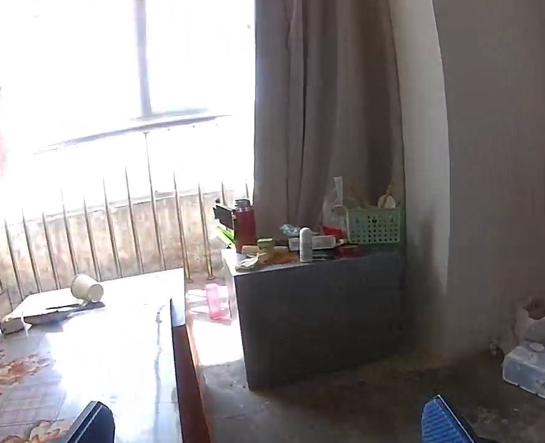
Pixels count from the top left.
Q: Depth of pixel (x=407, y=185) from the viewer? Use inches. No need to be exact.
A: about 54 inches
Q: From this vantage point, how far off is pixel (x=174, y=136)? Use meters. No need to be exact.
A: about 2.27 meters
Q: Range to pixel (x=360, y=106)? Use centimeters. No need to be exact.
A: about 137 centimeters
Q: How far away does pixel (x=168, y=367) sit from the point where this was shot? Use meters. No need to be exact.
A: about 0.47 meters
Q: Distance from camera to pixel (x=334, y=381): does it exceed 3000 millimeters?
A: no
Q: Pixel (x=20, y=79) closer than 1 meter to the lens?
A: no
